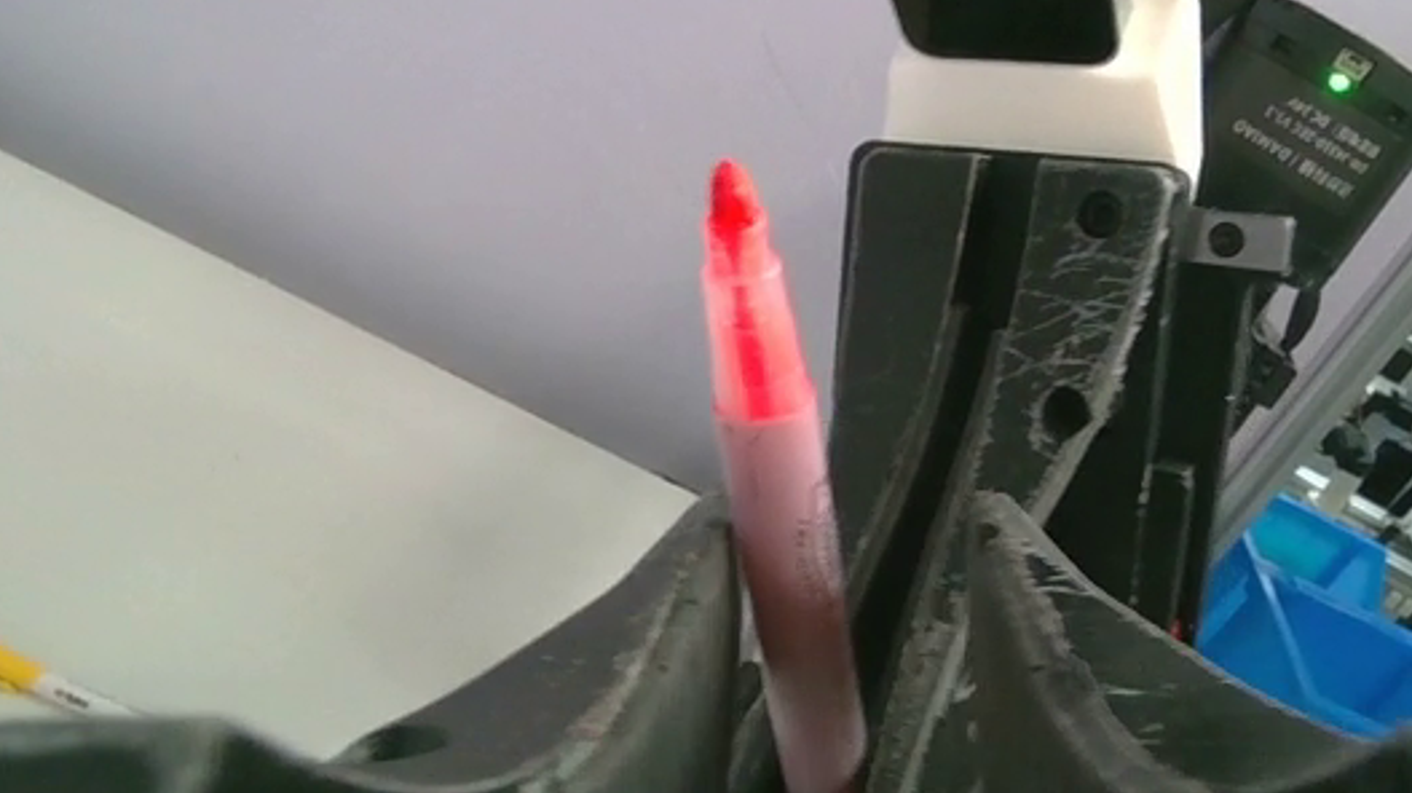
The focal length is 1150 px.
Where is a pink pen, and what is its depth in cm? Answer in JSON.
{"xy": [770, 405], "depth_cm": 11.8}
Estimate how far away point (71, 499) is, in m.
0.59
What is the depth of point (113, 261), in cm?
75.0
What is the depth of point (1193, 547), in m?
0.20
